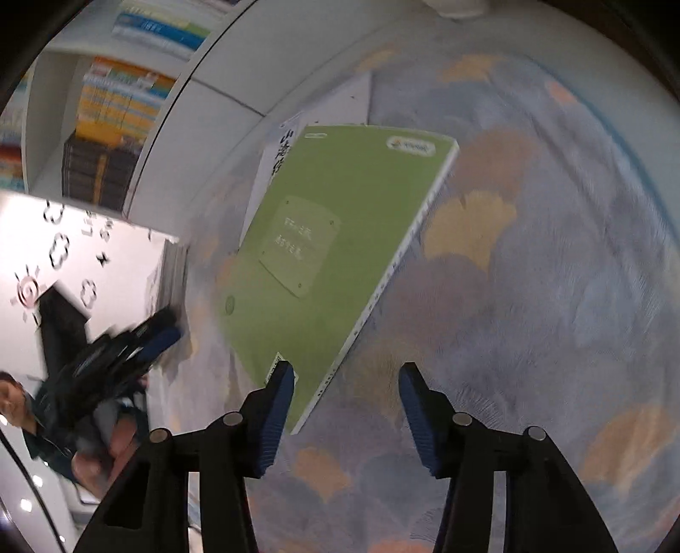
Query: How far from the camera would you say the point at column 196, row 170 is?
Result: 480 millimeters
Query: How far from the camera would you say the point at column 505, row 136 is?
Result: 99 millimeters
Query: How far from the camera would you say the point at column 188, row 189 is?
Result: 525 millimeters
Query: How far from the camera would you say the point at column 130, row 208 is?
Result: 496 millimeters
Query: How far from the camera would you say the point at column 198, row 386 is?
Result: 297 millimeters
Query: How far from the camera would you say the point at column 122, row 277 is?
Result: 1239 millimeters
